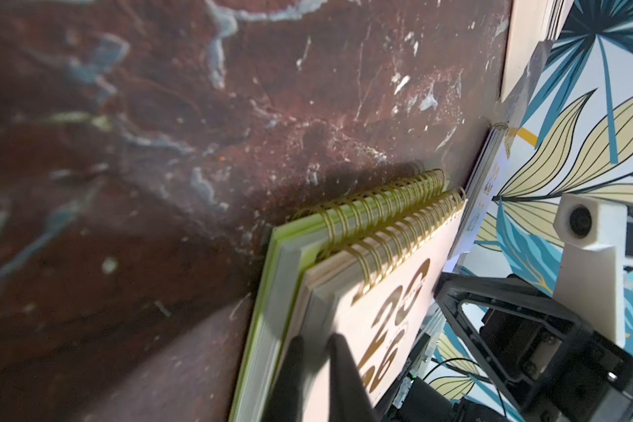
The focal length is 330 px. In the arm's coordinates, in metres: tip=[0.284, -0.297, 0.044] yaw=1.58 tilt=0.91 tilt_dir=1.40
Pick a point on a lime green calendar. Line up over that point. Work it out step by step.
Lime green calendar: at (266, 327)
Where the gripper would land: (284, 319)
Gap right in the picture ≈ -0.005 m
Gap up in the picture ≈ -0.002 m
Picture right, in the arm's axes = (cos(yaw), sin(yaw)) = (cos(1.58), sin(1.58)) = (-0.009, 1.000)
Picture up, in the arm's axes = (-sin(yaw), cos(yaw)) = (-1.000, -0.009)
Move = gap right × picture right + gap up × picture up = -0.005 × (-0.009, 1.000) + (-0.002) × (-1.000, -0.009) = (0.002, -0.005) m
Target = tip + move = (0.284, -0.297) + (0.002, -0.005) = (0.286, -0.302) m
Distance to move = √(0.002² + (-0.005)²) = 0.005 m
Already lined up (within 0.02 m)? 0.005 < 0.02, so yes
